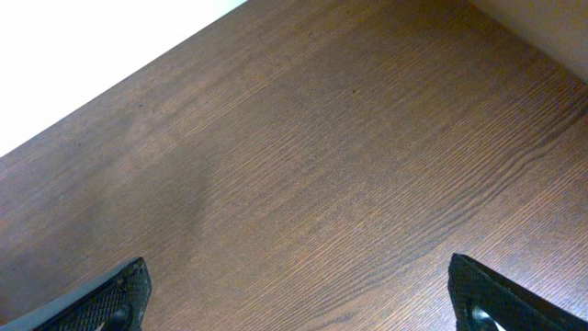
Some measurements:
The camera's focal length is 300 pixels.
What distance is pixel (432, 125) from the camera at, in mm?
Answer: Around 343 mm
What's the z-distance of pixel (450, 201) from the camera, in mm?
Answer: Around 310 mm
What distance separates pixel (537, 70) from the camera, in mm?
Answer: Around 352 mm
Distance of pixel (515, 109) from the lens, in mm?
Answer: Around 338 mm
